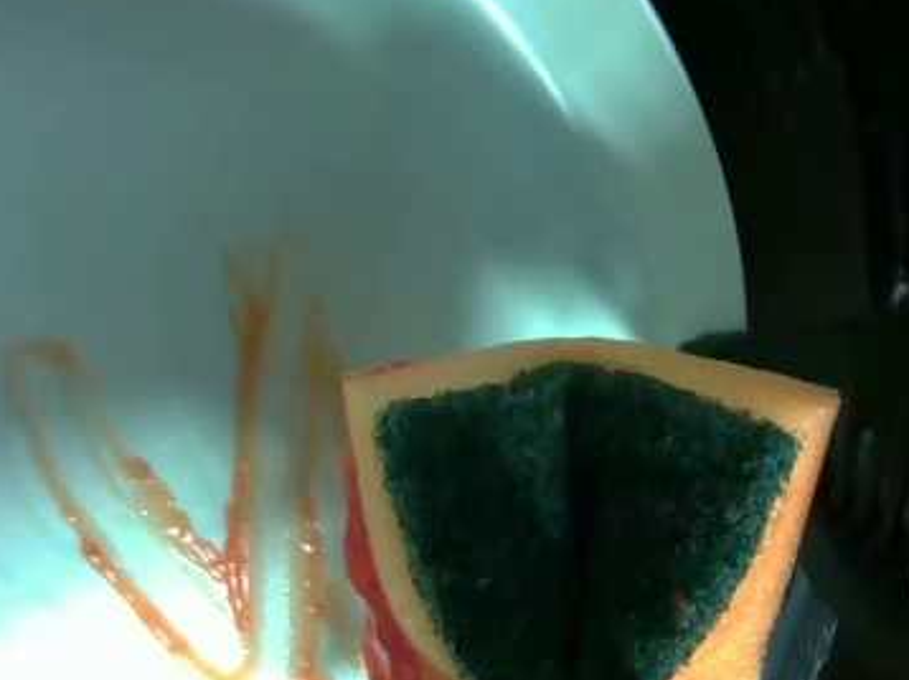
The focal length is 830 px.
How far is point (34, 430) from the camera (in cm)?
11.0
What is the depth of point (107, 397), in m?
0.115
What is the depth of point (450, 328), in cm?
14.2
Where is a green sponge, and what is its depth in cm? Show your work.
Pixel: (585, 485)
Endpoints: (417, 586), (774, 498)
Apparent size = √((774 - 417)² + (586 - 498)²) = 368 px
Physical size ≈ 3.6 cm
Depth = focal length · physical size / apparent size = 830 · 3.6 / 368 = 8.1 cm
